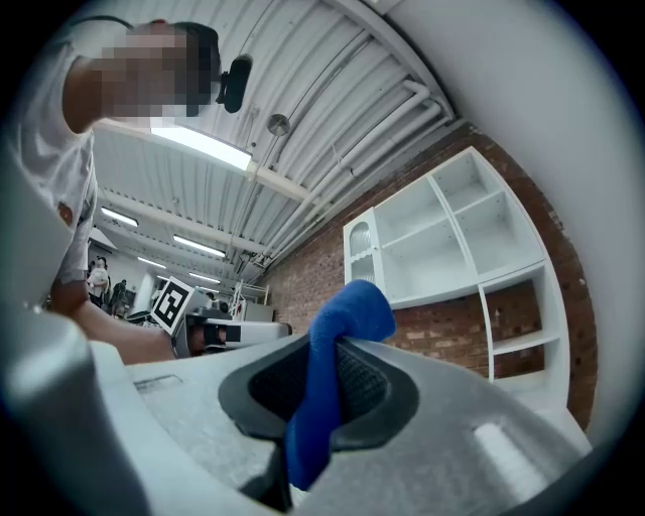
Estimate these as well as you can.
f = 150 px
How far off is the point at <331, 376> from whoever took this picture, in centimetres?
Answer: 8.9 cm
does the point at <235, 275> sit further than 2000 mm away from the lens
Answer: Yes
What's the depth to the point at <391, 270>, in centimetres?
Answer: 85.1 cm
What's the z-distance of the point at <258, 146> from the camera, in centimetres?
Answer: 155.8 cm
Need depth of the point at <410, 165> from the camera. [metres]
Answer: 1.238 m
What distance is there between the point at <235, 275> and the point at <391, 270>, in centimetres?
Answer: 519.6 cm
